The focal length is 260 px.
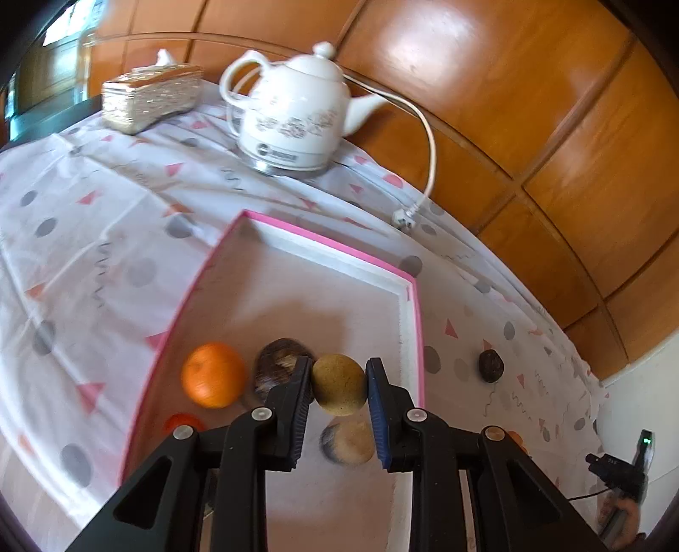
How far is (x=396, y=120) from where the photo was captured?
35.4 centimetres

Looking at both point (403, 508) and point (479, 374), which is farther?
point (479, 374)

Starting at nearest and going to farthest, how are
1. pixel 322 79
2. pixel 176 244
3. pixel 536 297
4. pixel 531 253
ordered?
pixel 176 244
pixel 322 79
pixel 531 253
pixel 536 297

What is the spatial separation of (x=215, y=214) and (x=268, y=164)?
0.413 ft

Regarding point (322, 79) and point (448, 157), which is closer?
point (322, 79)

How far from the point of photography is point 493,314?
1.164ft

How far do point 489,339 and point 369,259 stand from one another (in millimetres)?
228

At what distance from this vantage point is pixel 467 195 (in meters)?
0.396

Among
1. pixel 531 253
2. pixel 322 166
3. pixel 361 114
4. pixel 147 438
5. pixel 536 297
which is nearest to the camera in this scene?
pixel 147 438

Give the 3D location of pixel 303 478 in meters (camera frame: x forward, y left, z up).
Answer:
(0.144, 0.023, -0.123)

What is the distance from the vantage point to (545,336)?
36.3cm

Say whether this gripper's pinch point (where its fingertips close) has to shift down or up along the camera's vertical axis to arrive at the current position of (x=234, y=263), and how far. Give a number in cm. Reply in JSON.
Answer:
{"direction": "up", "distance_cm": 6.3}

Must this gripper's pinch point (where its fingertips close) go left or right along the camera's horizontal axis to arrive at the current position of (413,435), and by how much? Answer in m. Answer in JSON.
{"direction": "right", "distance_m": 0.023}

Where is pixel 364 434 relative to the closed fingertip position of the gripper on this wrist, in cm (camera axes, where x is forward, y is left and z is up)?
(2.5, -1.9, -5.7)

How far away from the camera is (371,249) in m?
0.289

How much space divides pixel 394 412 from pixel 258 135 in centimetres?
34.1

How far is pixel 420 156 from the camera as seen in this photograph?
0.383 m

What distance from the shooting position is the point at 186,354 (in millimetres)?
157

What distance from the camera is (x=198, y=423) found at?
0.122m

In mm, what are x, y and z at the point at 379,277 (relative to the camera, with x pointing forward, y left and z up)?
(265, -43, 19)

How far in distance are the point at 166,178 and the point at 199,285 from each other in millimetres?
184

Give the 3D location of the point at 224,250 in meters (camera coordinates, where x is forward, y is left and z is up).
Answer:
(0.204, 0.095, 0.038)

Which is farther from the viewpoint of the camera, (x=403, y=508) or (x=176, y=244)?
(x=176, y=244)

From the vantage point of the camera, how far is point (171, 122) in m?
0.308

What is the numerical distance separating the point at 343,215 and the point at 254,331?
18.1 centimetres

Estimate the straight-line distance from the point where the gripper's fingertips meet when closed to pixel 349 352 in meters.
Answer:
0.087

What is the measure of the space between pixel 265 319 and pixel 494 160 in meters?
0.420
